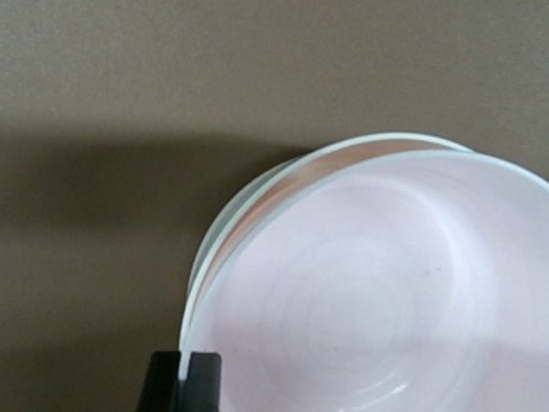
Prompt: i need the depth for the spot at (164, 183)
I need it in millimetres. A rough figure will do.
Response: 208 mm

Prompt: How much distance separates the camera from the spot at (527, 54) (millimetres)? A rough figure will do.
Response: 242 mm

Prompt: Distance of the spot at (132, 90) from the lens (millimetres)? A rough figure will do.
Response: 198 mm

